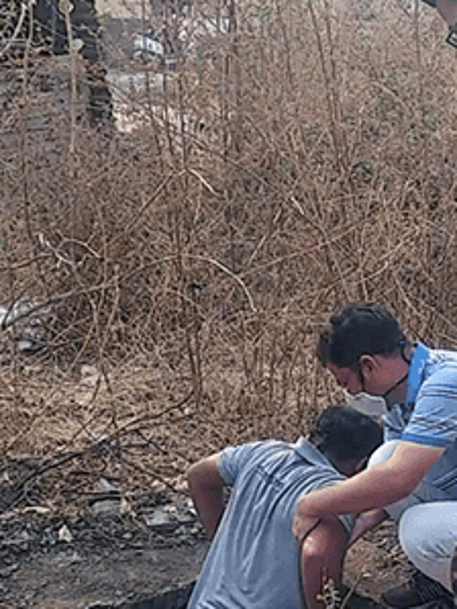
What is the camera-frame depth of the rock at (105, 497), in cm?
436.7
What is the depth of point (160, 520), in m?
4.281
